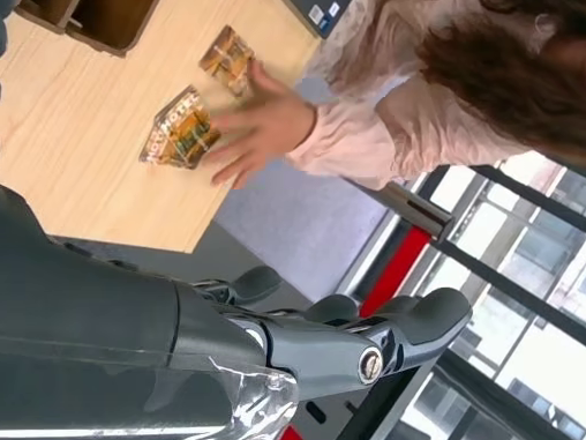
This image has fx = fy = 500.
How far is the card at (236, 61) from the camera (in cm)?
56.8
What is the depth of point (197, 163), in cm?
58.8
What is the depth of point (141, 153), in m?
0.515
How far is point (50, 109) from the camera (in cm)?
41.5
